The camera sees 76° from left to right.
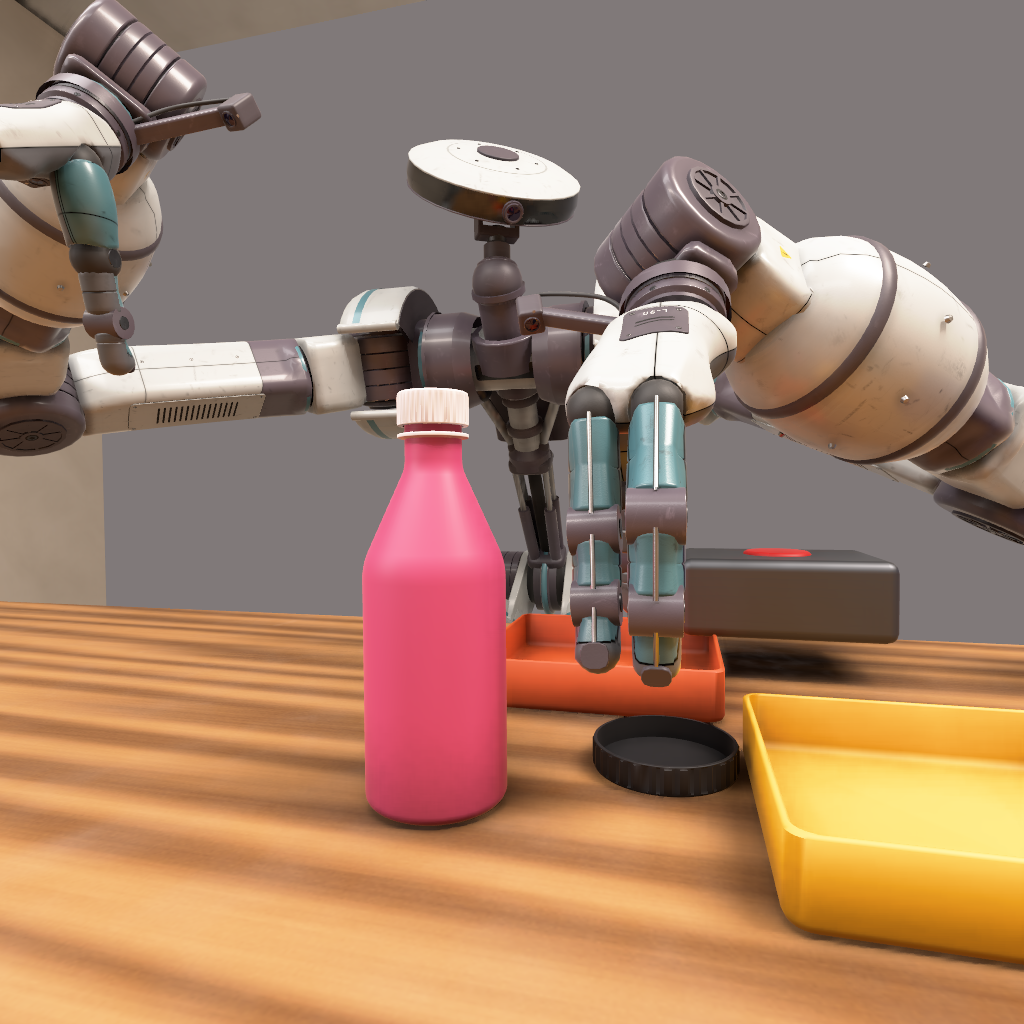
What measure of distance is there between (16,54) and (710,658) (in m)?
3.85

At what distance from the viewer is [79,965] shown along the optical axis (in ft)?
0.59

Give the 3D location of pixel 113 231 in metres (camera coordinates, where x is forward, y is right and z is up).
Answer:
(0.445, -0.270, 0.190)

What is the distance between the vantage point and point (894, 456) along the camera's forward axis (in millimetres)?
481

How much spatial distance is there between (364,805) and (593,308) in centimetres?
73.4

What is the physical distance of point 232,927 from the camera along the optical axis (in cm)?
19.6

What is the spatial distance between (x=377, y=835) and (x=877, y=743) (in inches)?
9.08

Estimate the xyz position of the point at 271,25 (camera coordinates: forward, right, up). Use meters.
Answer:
(2.992, -1.097, 2.218)

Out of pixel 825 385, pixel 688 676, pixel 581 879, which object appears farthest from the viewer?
pixel 825 385

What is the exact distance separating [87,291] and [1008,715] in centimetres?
59.0

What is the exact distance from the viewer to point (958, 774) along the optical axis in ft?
0.95

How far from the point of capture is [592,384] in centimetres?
29.3

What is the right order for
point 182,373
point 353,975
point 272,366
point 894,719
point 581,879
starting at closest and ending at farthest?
point 353,975, point 581,879, point 894,719, point 182,373, point 272,366

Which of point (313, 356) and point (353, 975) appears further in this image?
point (313, 356)

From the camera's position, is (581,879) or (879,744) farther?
(879,744)

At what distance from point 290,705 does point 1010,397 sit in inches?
22.29

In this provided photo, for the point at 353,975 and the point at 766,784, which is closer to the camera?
the point at 353,975

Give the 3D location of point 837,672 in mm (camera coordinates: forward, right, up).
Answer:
(466, 231, -114)

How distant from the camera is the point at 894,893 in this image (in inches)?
7.20

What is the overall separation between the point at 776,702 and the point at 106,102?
0.58 m

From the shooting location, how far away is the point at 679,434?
273 mm

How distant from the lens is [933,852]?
0.592 feet

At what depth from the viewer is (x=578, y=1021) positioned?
160mm
